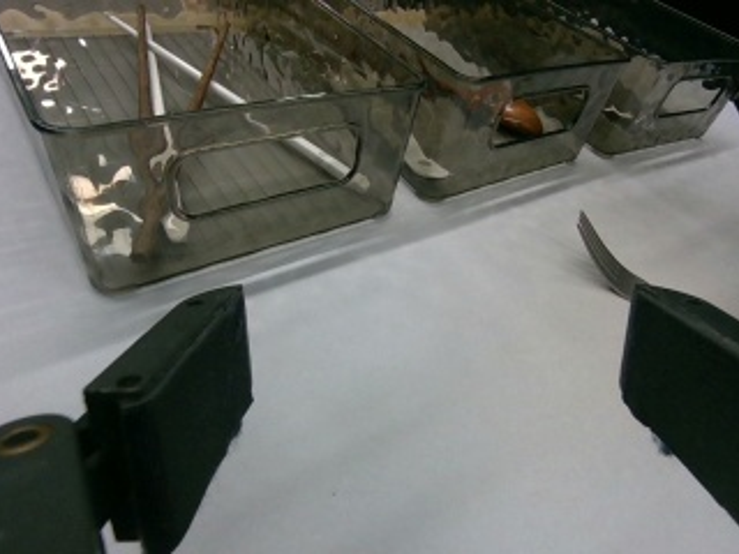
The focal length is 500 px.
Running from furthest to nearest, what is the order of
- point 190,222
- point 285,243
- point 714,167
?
point 714,167 > point 285,243 > point 190,222

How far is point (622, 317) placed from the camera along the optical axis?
253 millimetres

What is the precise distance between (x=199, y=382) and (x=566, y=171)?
1.089 ft

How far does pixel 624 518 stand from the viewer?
176mm

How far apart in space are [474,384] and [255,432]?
0.090m

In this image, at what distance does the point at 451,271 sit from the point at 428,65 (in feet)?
0.343

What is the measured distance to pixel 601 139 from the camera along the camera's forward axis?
37.1 cm

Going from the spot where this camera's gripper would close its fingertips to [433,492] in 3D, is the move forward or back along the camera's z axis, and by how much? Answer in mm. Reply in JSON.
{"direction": "forward", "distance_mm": 60}

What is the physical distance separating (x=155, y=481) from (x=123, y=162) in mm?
136

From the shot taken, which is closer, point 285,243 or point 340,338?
point 340,338

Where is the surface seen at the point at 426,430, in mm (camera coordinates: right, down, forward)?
(22, 58, 189)

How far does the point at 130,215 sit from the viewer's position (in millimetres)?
188

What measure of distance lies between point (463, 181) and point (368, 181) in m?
0.072

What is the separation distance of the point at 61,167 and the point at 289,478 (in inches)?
4.95

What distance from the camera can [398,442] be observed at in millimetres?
184

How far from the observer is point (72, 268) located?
0.216 meters

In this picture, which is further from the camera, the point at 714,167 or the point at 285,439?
the point at 714,167

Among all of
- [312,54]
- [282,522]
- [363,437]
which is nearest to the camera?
[282,522]

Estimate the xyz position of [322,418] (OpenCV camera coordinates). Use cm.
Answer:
(-1.7, 5.3, 18.6)

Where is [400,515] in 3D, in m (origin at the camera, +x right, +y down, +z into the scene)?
(0.011, 0.080, 0.166)

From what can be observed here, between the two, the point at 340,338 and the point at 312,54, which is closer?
the point at 340,338

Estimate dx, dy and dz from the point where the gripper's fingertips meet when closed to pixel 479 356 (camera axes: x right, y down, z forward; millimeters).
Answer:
(33, 28, 106)

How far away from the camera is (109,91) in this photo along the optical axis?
31.5cm

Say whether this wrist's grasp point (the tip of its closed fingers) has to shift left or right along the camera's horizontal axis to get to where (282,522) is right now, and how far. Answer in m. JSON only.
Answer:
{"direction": "left", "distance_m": 0.043}

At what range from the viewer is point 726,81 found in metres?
0.388

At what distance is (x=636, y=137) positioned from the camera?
1.230ft

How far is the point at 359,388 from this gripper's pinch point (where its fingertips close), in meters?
0.094
